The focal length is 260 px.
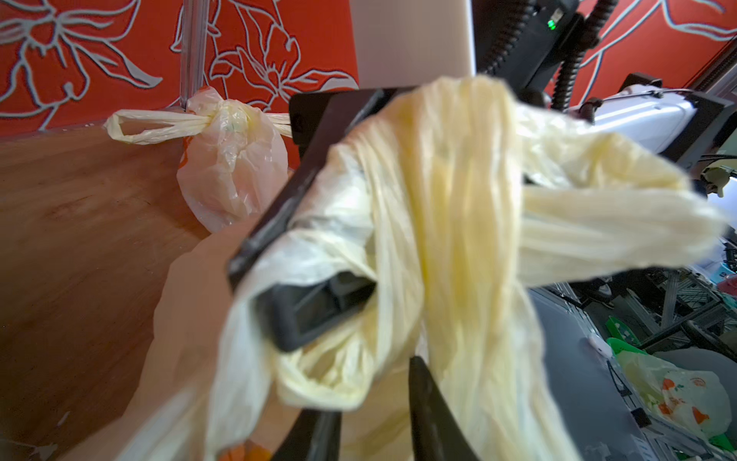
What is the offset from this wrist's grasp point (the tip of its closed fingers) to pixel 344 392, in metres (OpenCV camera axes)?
(-0.008, -0.007, -0.024)

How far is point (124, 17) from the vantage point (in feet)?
1.523

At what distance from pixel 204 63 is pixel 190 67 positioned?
3.2 centimetres

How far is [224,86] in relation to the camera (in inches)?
26.14

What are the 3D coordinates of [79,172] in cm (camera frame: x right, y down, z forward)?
(-53.9, -8.6, 47.3)

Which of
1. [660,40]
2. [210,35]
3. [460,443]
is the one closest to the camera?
[460,443]

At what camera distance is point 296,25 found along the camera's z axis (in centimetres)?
59.9

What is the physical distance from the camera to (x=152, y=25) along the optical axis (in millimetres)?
508

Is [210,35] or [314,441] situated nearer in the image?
[314,441]

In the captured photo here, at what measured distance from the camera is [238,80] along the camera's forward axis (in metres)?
0.657

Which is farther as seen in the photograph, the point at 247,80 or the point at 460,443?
the point at 247,80

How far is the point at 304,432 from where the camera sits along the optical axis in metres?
0.064

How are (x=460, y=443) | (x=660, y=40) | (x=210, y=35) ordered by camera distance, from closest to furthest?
(x=460, y=443), (x=660, y=40), (x=210, y=35)

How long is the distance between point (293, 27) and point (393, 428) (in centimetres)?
73.5

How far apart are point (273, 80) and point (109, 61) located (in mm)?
302

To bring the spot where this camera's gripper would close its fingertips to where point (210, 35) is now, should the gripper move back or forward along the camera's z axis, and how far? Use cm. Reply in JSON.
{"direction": "forward", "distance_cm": 52.0}

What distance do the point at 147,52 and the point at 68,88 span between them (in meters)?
0.147

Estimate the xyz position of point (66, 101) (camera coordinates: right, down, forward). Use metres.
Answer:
(-0.550, -0.204, 0.462)

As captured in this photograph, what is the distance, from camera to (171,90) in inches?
23.39

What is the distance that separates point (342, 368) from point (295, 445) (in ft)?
0.064

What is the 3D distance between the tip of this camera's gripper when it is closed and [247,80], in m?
0.755

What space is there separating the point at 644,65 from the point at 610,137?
704 millimetres

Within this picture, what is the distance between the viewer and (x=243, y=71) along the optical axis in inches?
25.46

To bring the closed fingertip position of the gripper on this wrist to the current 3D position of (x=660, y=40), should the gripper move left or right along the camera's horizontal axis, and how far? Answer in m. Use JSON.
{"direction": "right", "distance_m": 0.549}

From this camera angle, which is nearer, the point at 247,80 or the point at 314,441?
the point at 314,441

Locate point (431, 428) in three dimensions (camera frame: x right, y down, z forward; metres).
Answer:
(0.014, 0.046, 0.062)

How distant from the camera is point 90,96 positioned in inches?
19.13
